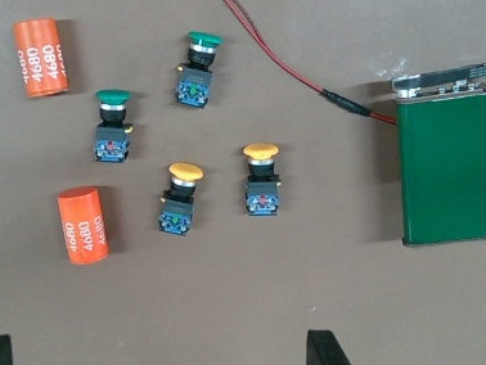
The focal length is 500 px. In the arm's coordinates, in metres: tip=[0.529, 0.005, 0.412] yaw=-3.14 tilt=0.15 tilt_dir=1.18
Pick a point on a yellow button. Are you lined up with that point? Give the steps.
Yellow button: pixel (185, 172)
Going straight down, the gripper lands at: (205, 128)
Gap right in the picture ≈ -0.022 m
Gap up in the picture ≈ -0.045 m
Picture right, in the arm's axes = (cos(yaw), sin(yaw)) = (cos(-3.14), sin(-3.14)) = (-1.000, -0.002)
Picture up, in the arm's axes = (-sin(yaw), cos(yaw)) = (0.002, -1.000)
Move = gap right × picture right + gap up × picture up = -0.022 × (-1.000, -0.002) + (-0.045) × (0.002, -1.000) = (0.022, 0.045) m
Goal = tip + move = (0.529, 0.005) + (0.022, 0.045) = (0.551, 0.050) m
Length of the move = √(0.022² + 0.045²) = 0.050 m
Lined up (within 0.02 m)? 0.050 ≥ 0.02, so no
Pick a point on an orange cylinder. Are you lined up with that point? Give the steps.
Orange cylinder: pixel (37, 35)
Going straight down, the gripper lands at: (205, 128)
Gap right in the picture ≈ -0.174 m
Gap up in the picture ≈ 0.108 m
Picture right, in the arm's axes = (cos(yaw), sin(yaw)) = (cos(-3.14), sin(-3.14)) = (-1.000, -0.002)
Picture up, in the arm's axes = (-sin(yaw), cos(yaw)) = (0.002, -1.000)
Move = gap right × picture right + gap up × picture up = -0.174 × (-1.000, -0.002) + 0.108 × (0.002, -1.000) = (0.174, -0.108) m
Goal = tip + move = (0.529, 0.005) + (0.174, -0.108) = (0.703, -0.103) m
Length of the move = √(0.174² + (-0.108)²) = 0.205 m
Lined up (within 0.02 m)? 0.205 ≥ 0.02, so no
